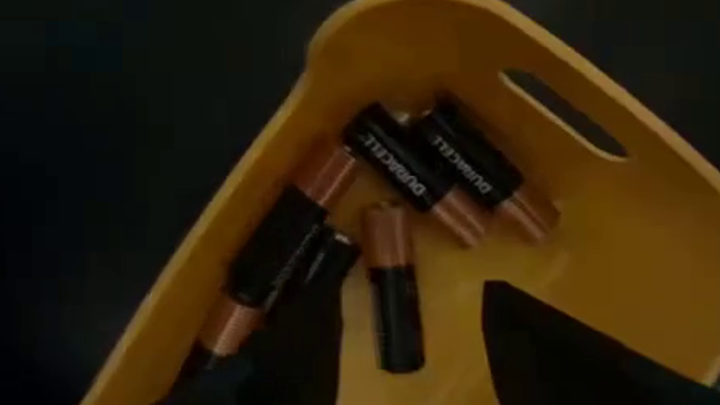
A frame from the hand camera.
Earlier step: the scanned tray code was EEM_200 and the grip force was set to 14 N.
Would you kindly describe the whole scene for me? A yellow-orange container with a slotted handle holds several black and copper-coloured batteries. The dark fingers of a gripper reach in from the bottom of the view. The lighting is dim and the surroundings are nearly black.
Could you estimate how much farther the surface at column 272, row 267 is from the camera than the surface at column 307, row 365, in metres? About 0.075 m.
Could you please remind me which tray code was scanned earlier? The scanned tray code was EEM_200.
The yellow bin located at column 614, row 265 — depth, in metres? About 0.141 m.
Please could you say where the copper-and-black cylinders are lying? In the yellow-orange container
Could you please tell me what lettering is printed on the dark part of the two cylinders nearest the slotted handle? The word "DURACELL" is printed on them in pale letters.
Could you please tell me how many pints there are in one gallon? Eight pints
